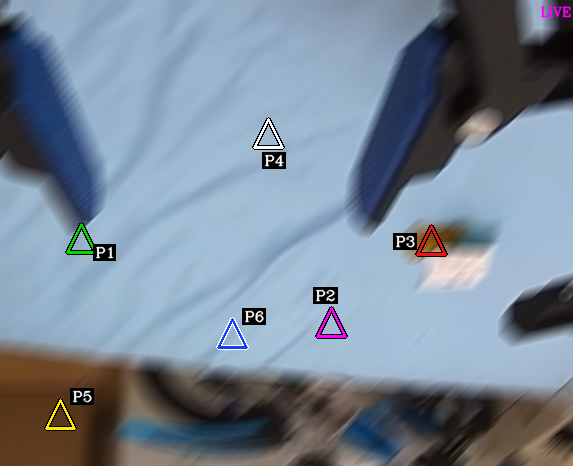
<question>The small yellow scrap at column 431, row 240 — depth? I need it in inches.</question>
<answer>approx. 21.6 in</answer>
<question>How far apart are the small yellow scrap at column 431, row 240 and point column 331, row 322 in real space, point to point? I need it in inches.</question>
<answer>approx. 7.7 in</answer>
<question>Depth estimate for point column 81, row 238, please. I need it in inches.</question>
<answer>approx. 19.1 in</answer>
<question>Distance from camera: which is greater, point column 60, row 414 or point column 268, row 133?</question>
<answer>point column 60, row 414</answer>
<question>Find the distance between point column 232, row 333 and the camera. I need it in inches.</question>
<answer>approx. 25.2 in</answer>
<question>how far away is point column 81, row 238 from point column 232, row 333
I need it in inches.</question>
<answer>approx. 10.0 in</answer>
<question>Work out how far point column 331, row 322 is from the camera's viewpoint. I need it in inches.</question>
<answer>approx. 25.8 in</answer>
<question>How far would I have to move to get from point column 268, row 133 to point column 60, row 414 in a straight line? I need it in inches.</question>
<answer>approx. 57.0 in</answer>
